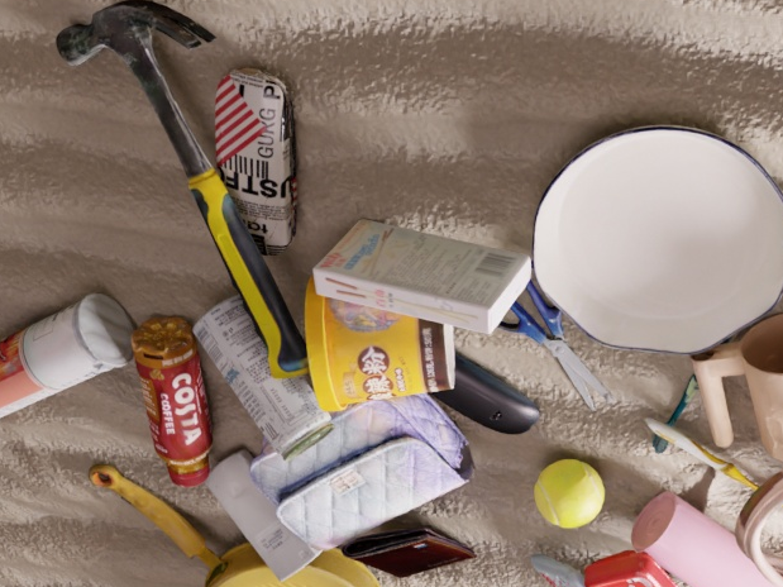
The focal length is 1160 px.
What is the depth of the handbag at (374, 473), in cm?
110.6
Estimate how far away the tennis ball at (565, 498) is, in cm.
109.5
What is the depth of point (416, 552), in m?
1.158
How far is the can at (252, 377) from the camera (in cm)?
103.1
